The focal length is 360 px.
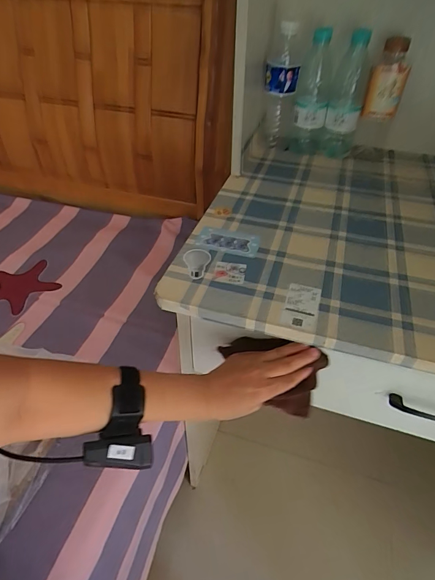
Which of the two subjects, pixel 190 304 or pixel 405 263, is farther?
pixel 405 263

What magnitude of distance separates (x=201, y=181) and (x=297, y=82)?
11.87 inches

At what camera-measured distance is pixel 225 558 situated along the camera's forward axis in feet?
2.799

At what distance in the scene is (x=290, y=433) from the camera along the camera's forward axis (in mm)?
1027

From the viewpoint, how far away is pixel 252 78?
0.659 meters

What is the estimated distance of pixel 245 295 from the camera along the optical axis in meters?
0.434

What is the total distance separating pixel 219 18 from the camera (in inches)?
27.09

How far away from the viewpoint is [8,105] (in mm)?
885

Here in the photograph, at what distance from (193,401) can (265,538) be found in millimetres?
685

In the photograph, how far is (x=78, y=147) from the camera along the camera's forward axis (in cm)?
90.6

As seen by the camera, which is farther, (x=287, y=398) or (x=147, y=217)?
(x=147, y=217)

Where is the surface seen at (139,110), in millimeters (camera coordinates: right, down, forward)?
(-173, -400, 805)

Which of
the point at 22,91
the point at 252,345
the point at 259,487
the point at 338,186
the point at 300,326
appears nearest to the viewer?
the point at 300,326

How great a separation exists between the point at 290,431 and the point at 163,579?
1.531 ft

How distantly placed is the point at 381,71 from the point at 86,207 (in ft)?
2.558

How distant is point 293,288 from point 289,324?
2.51 inches

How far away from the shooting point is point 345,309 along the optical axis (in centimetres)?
42.1

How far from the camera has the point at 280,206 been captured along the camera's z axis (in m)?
0.597

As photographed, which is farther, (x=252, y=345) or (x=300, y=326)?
(x=252, y=345)

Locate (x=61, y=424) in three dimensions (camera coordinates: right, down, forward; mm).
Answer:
(-154, 133, 356)

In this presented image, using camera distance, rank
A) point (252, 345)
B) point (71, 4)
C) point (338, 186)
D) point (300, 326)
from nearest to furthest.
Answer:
point (300, 326) < point (252, 345) < point (338, 186) < point (71, 4)

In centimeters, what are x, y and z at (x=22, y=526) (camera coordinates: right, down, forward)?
(-24.2, 29.5, 45.0)

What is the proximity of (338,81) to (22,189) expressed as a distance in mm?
884
